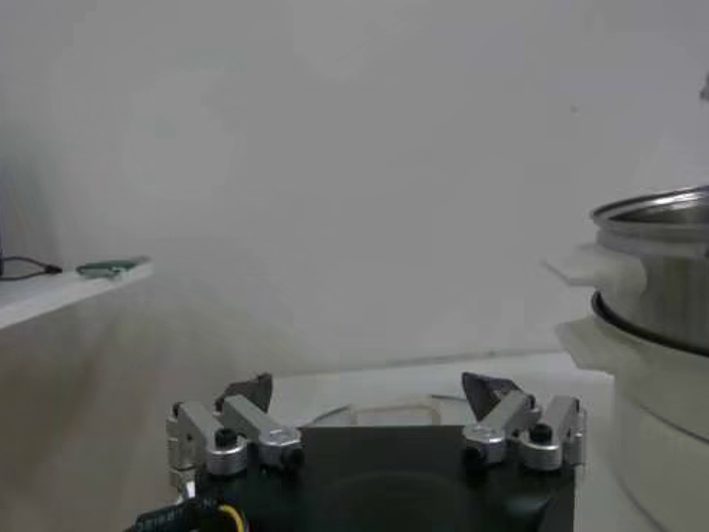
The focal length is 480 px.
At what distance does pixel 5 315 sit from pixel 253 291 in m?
0.354

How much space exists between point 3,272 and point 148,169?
11.26 inches

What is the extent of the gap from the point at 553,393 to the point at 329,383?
0.957ft

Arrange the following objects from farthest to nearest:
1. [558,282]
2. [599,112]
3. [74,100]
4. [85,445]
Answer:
1. [85,445]
2. [74,100]
3. [558,282]
4. [599,112]

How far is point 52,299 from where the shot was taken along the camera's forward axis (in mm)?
455

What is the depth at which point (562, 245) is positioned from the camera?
651 millimetres

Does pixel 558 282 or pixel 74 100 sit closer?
pixel 558 282

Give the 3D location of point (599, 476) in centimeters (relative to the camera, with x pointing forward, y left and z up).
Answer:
(40.2, -20.8, -17.8)

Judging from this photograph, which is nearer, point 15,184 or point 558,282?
point 558,282

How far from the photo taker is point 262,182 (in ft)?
2.275

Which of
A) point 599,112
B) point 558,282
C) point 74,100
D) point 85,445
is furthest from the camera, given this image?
point 85,445

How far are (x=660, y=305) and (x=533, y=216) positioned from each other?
0.374 m

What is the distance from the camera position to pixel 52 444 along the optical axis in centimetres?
83.3

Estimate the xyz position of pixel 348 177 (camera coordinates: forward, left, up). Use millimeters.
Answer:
(675, 8, 125)

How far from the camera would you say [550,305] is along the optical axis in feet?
2.195

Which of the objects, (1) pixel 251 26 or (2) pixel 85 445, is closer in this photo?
(1) pixel 251 26

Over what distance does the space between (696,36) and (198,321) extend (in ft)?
2.548

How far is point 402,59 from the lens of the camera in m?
0.637

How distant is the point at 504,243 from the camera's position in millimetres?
662

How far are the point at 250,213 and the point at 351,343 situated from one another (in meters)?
0.247

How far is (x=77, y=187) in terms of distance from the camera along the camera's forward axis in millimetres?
735

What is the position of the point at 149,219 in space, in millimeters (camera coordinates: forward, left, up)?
(728, 318, 73)

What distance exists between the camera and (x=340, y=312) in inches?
28.12
